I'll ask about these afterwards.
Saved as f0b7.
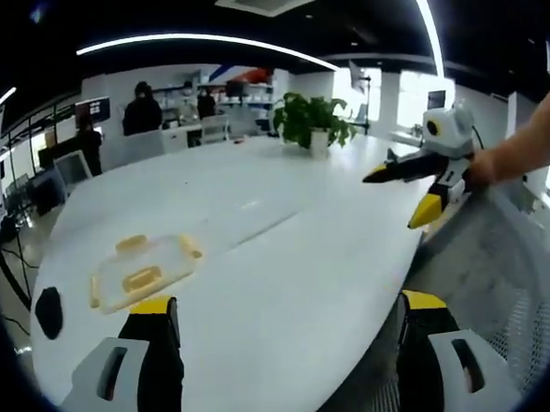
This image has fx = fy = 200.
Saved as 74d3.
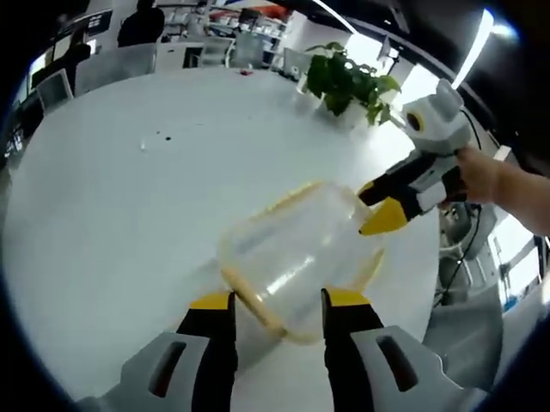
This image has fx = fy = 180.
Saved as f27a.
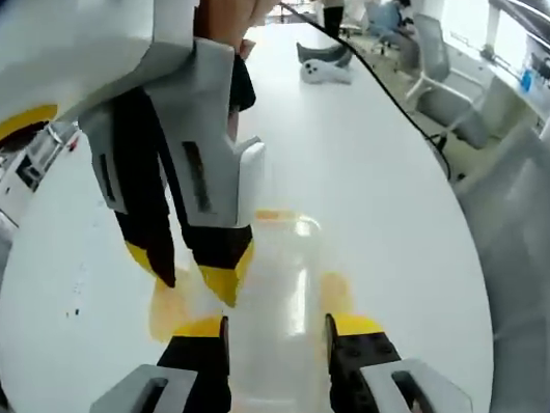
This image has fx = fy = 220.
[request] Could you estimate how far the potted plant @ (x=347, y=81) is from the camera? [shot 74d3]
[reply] 442 mm, roughly.
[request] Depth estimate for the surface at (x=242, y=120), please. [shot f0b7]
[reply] Somewhere near 2555 mm.
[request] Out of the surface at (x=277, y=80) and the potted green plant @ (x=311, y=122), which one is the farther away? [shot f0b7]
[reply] The surface at (x=277, y=80) is further away.
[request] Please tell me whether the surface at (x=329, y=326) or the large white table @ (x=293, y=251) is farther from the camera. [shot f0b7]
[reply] The large white table @ (x=293, y=251) lies farther out.
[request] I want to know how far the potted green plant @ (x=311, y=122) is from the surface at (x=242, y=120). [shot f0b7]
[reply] Around 2071 mm, point to point.
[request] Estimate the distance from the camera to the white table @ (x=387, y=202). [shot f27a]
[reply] The camera is 268 mm from the white table @ (x=387, y=202).
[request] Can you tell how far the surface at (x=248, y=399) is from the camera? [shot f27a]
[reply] Looks like 152 mm.
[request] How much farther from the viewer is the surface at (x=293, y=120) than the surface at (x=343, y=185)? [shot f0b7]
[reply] It's 246 mm deeper.
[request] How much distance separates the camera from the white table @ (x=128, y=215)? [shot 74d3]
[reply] Its depth is about 169 mm.
